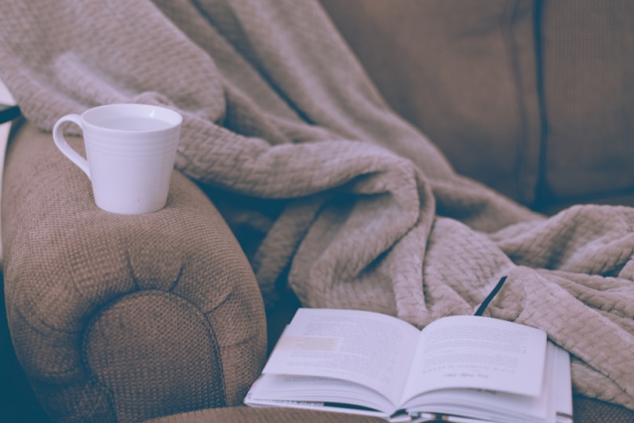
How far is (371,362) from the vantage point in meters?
0.78

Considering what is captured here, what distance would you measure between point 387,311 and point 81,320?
1.32 ft

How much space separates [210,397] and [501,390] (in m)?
0.31

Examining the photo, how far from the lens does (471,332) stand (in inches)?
32.1

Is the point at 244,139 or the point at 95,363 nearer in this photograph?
the point at 95,363

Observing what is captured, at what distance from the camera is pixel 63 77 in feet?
3.46

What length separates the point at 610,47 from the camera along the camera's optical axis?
1395 mm

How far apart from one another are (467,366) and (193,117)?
1.58ft

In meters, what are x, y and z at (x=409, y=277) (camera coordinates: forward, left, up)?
(0.96, -0.12, -0.09)

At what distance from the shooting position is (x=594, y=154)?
1.43 meters

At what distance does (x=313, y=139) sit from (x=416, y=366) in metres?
0.50

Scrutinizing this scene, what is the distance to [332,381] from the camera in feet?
2.55

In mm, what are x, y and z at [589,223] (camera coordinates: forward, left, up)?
(1052, -392, -17)

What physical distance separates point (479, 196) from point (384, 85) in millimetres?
308

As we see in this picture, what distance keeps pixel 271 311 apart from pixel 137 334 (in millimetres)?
297

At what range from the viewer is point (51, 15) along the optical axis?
109 cm

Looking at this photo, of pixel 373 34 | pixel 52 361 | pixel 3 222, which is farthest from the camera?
pixel 373 34

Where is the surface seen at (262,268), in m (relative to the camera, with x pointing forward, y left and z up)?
(1.03, 0.08, -0.08)

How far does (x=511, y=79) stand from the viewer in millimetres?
1404

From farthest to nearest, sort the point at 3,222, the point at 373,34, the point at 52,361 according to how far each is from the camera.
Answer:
the point at 373,34
the point at 3,222
the point at 52,361

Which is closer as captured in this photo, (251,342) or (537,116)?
(251,342)

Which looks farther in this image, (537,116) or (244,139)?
(537,116)

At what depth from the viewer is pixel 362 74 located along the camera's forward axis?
4.30ft
